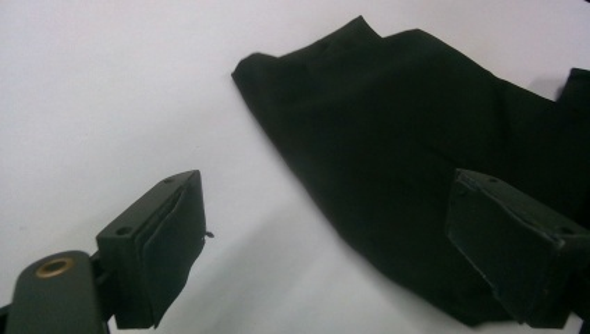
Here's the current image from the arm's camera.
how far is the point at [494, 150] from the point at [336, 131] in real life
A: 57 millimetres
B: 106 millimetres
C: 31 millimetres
B
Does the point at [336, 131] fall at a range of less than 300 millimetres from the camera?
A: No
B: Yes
B
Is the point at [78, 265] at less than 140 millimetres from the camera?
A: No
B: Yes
B
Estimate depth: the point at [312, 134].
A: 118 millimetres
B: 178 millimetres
B
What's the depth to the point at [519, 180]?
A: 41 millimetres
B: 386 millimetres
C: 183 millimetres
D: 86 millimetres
C
